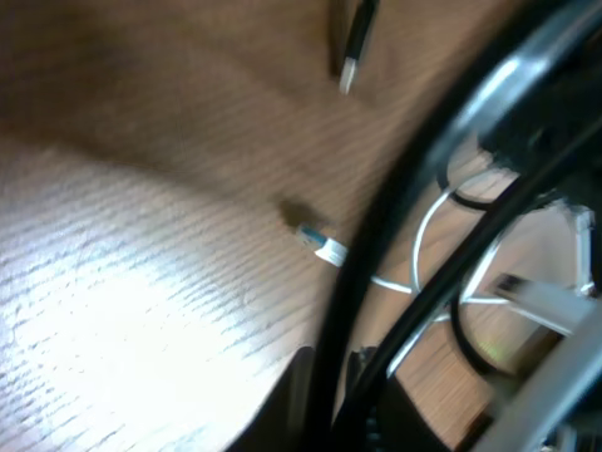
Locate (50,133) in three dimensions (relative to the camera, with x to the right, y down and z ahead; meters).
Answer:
(-0.074, -0.027, 0.128)

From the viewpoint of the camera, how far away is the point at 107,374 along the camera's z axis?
0.16m

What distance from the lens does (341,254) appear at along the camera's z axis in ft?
0.67

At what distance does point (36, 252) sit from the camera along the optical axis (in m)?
0.14

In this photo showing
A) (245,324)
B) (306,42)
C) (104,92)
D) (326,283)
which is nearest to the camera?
(104,92)

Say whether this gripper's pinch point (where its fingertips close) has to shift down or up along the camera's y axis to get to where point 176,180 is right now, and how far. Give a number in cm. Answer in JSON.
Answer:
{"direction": "up", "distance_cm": 5.0}

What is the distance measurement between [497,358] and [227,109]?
0.31m

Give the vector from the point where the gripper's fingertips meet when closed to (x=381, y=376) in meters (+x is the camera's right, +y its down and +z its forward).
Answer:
(0.007, -0.005, -0.019)

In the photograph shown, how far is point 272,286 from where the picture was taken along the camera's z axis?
187 millimetres

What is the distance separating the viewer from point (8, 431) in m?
0.14

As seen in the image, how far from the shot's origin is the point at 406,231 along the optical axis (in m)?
0.23

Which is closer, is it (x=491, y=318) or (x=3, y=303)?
(x=3, y=303)

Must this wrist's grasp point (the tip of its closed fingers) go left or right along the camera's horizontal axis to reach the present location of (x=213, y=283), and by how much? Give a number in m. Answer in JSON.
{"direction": "left", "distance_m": 0.043}

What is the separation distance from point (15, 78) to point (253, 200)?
8.4 centimetres

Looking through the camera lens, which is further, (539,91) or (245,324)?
(245,324)

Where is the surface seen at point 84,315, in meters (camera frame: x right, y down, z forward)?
(-0.074, 0.031, 0.147)

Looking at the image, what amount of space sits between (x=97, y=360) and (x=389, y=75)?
171mm

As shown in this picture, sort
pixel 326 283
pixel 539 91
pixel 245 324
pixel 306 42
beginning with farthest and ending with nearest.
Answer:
1. pixel 326 283
2. pixel 245 324
3. pixel 306 42
4. pixel 539 91

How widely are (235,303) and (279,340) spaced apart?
1.33 inches

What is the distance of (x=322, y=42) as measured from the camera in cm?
16.7

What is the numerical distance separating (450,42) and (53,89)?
7.11 inches

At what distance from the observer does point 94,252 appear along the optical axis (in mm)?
143

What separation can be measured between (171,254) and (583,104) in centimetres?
13.9

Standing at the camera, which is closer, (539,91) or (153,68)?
(539,91)

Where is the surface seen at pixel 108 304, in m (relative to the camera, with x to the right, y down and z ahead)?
(-0.068, 0.028, 0.150)

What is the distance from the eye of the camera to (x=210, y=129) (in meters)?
0.15

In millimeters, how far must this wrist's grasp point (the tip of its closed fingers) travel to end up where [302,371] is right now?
19
